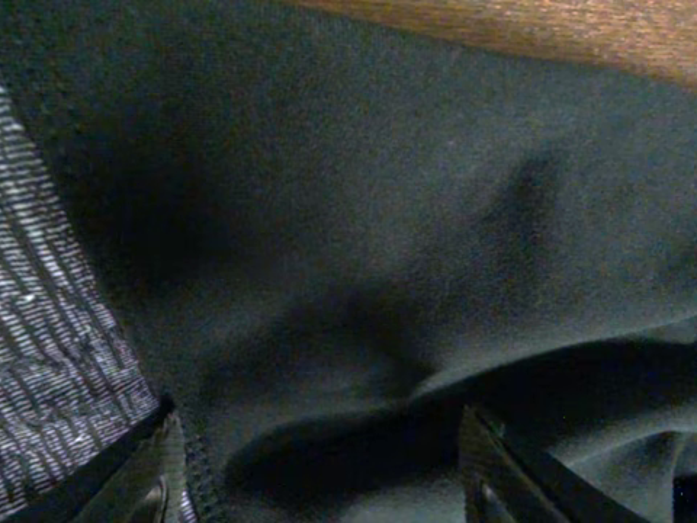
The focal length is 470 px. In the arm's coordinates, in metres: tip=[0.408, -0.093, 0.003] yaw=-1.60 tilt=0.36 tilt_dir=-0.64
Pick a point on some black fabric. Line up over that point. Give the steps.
Black fabric: pixel (407, 224)
Spot straight below the gripper: (308, 401)
Offset right in the picture ≈ 0.023 m
Offset up in the picture ≈ 0.041 m
Picture right, in the arm's axes = (cos(yaw), sin(yaw)) = (cos(-1.60), sin(-1.60)) = (-0.029, -1.000)
Picture up, in the arm's axes = (-sin(yaw), cos(yaw)) = (1.000, -0.029)
Move = offset right * picture right + offset up * picture up = 0.023 * (-0.029, -1.000) + 0.041 * (1.000, -0.029) = (0.040, -0.024) m
Goal = tip + move = (0.408, -0.093) + (0.040, -0.024) = (0.448, -0.117) m
Distance to move = sqrt(0.040^2 + (-0.024)^2) = 0.047 m
Lined up before moving (within 0.02 m)? 0.047 >= 0.02, so no
